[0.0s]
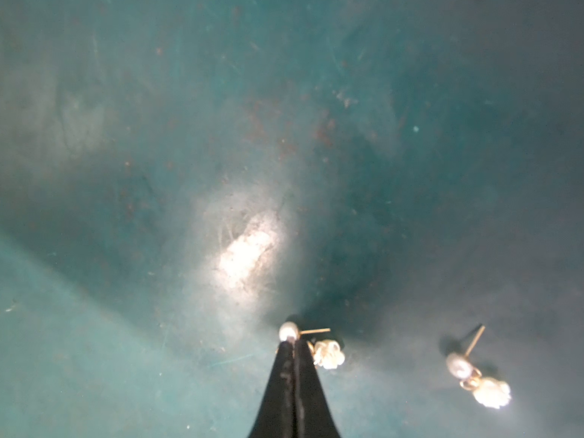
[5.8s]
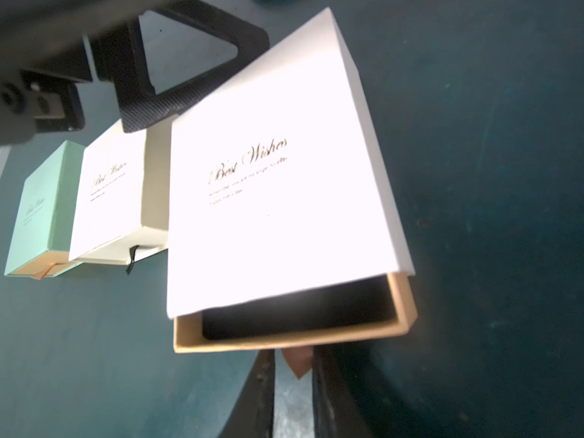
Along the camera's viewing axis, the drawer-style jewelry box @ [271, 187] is 9 cm out.
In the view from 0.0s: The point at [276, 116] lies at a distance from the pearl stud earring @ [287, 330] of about 8 cm.
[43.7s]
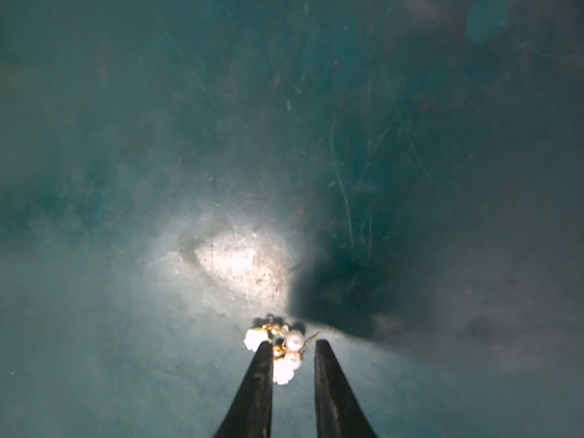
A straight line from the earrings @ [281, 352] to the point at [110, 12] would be 16 cm long.
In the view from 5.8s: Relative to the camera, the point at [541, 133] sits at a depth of 9 cm.
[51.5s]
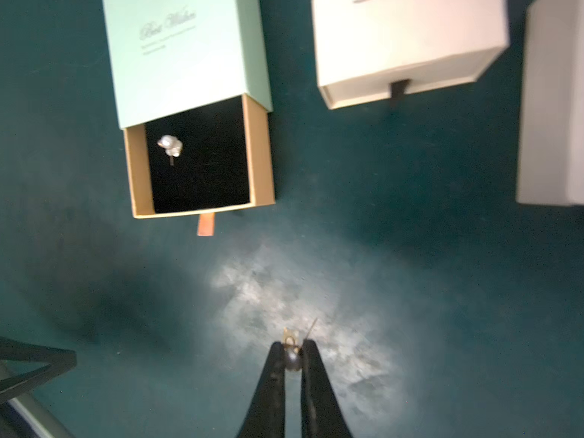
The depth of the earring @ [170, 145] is 16 cm.
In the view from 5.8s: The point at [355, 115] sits 8 cm from the camera.
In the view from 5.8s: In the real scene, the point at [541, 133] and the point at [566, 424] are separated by 8 cm, point to point.
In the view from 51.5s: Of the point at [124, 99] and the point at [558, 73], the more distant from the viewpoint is the point at [124, 99].
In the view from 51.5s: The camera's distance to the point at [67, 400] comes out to 24 cm.
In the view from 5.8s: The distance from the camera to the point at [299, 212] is 8 cm.
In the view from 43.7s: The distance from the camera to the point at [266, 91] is 10 cm.
